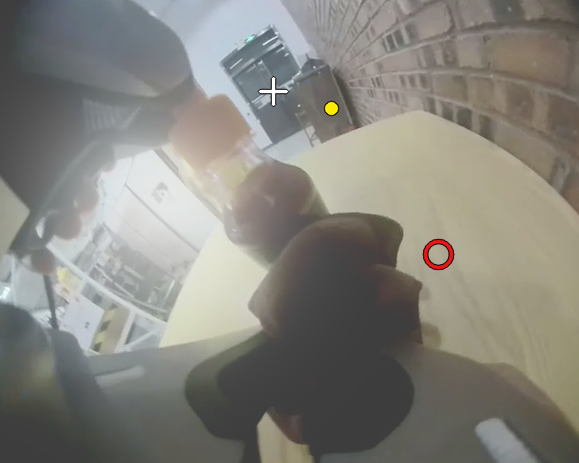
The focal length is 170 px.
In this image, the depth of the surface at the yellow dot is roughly 145 centimetres.
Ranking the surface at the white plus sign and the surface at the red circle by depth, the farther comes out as the surface at the white plus sign.
